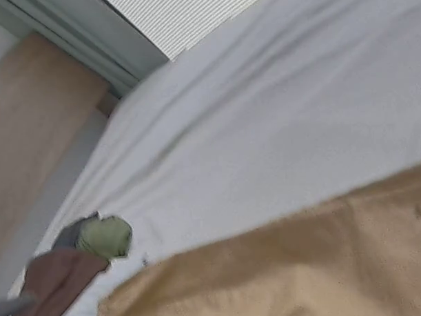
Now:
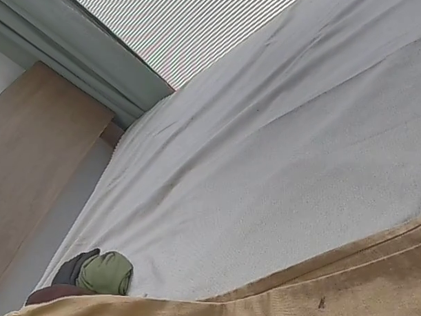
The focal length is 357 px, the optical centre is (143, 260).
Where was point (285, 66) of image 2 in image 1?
[281, 34]
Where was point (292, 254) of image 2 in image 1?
[287, 209]
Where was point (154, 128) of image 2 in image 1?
[152, 95]
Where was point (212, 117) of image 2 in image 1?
[209, 84]
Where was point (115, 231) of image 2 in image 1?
[113, 196]
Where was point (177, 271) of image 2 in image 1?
[176, 230]
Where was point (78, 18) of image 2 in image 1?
out of view
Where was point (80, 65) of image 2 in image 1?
[76, 34]
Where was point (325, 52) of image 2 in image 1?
[321, 21]
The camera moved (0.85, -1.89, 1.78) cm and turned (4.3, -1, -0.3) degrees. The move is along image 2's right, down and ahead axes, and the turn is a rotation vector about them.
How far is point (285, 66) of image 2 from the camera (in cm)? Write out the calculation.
Match in image 1: (281, 34)
Lens distortion: too large to triangulate
Depth by eye ≈ 59.3 cm
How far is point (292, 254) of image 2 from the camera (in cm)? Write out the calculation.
Match in image 1: (287, 209)
Lens distortion: too large to triangulate
Depth by eye ≈ 32.5 cm
